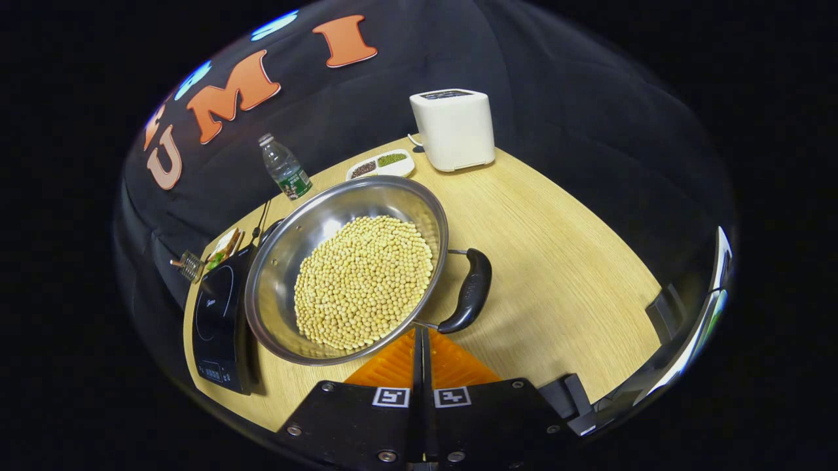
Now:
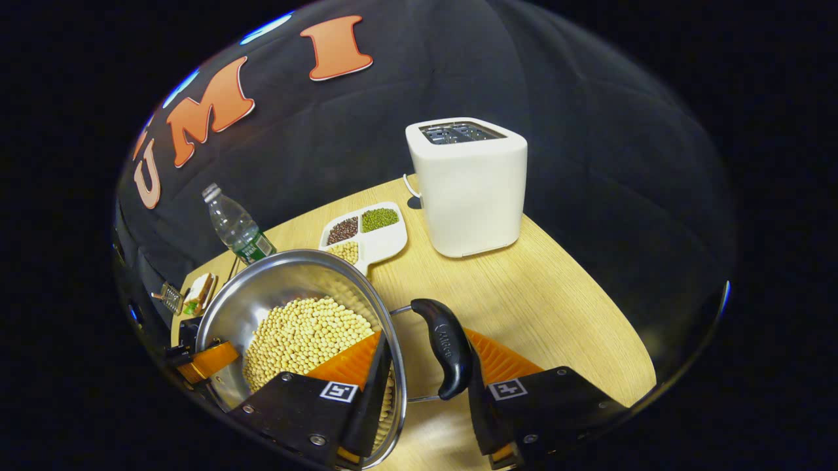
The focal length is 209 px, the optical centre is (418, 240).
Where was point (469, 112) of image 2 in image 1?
[459, 86]
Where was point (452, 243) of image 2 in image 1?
[447, 162]
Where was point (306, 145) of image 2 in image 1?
[326, 116]
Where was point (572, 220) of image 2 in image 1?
[556, 172]
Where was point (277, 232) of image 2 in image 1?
hidden
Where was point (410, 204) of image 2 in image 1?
[415, 150]
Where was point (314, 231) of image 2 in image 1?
[339, 175]
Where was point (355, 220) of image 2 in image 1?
[372, 162]
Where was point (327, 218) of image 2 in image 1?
[348, 166]
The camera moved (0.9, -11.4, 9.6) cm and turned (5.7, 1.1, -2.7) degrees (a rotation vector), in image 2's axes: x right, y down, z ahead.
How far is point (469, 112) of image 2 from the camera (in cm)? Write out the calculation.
Match in image 1: (459, 86)
Lens distortion: too large to triangulate
Estimated depth ~ 42.8 cm
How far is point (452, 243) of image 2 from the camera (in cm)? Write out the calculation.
Match in image 1: (447, 162)
Lens distortion: too large to triangulate
Estimated depth ~ 23.1 cm
